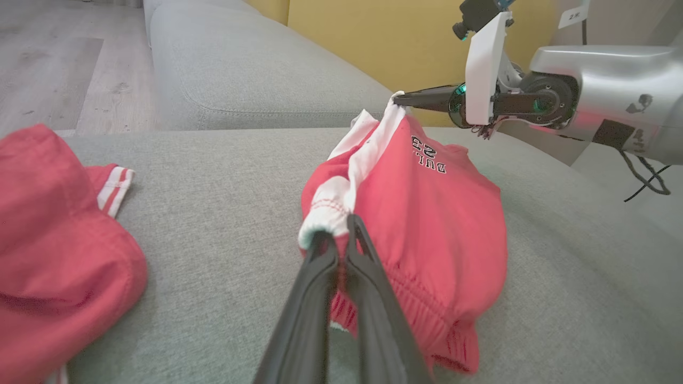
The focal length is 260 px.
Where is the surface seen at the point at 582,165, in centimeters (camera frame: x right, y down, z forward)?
(82.8, -13.2, 87.1)

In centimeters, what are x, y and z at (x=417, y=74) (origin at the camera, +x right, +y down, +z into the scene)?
(20.8, -36.1, 72.0)

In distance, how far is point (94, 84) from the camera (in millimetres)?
1063

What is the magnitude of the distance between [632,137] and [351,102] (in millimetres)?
466

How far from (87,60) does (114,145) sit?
1630mm

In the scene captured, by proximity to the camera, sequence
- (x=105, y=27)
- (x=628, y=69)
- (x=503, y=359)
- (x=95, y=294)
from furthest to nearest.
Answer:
(x=105, y=27) > (x=628, y=69) > (x=503, y=359) > (x=95, y=294)

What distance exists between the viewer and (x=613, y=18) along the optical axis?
23.08 inches

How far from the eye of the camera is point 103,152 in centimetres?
21.7

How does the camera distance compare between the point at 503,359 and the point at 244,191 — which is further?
the point at 244,191

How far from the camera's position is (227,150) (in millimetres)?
265

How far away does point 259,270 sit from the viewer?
160 millimetres

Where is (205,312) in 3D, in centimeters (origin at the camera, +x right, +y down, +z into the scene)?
(-7.2, 5.7, 13.4)

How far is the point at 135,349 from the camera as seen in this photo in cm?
11.5

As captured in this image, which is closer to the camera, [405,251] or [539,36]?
[405,251]

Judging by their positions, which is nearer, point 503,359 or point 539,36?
point 503,359

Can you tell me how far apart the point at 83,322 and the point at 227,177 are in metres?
0.14

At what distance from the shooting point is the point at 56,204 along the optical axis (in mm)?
127

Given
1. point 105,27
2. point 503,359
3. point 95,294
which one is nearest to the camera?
point 95,294

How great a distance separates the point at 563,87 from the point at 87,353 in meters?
0.35

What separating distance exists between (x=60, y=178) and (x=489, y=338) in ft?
0.89

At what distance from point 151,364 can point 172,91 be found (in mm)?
534

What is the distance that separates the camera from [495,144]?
492 mm

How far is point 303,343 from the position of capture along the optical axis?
0.06 metres
